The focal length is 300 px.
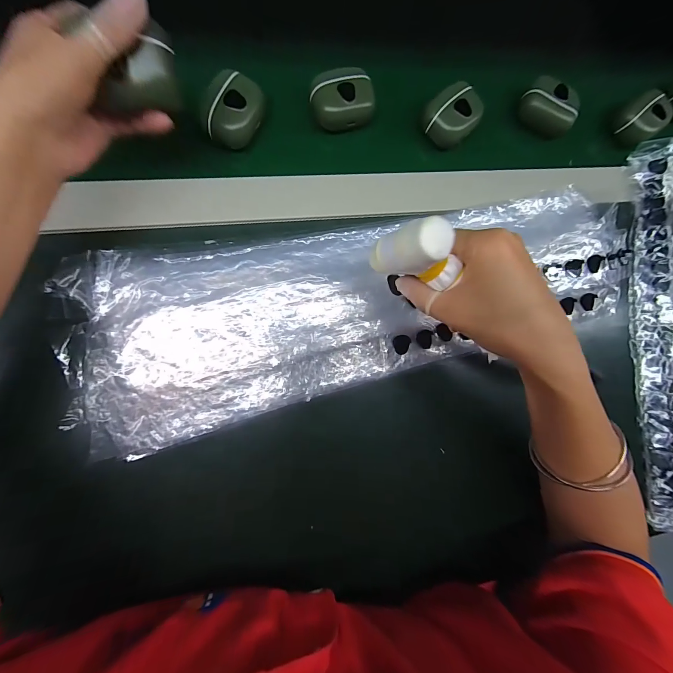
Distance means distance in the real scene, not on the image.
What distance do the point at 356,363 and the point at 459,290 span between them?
0.12 m

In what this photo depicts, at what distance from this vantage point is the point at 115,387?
9.44 inches

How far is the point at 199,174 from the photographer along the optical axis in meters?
0.28

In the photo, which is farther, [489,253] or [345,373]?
[345,373]

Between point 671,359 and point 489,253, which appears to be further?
point 671,359

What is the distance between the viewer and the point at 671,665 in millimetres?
162

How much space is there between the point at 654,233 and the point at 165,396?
1.652 feet

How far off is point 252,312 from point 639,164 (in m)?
0.43

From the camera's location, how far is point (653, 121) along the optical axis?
0.32 metres

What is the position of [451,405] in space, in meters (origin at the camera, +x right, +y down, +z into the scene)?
(0.135, 0.082, 0.355)

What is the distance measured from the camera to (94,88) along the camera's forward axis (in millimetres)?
176

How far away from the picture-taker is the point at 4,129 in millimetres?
156

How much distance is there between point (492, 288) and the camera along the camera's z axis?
17.0 cm

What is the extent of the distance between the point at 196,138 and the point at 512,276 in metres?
0.28

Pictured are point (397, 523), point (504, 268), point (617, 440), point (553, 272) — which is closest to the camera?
point (504, 268)

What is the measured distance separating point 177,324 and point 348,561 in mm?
287

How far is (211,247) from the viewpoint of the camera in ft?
0.85

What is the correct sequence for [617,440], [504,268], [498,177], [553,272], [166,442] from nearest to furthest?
[504,268] < [617,440] < [166,442] < [553,272] < [498,177]

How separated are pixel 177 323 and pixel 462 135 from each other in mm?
316

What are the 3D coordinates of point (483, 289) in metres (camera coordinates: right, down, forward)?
(0.085, -0.027, 0.174)

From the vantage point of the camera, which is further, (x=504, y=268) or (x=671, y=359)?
(x=671, y=359)

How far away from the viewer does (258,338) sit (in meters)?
0.26

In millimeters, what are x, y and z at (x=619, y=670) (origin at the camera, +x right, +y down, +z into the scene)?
(150, 178, 160)
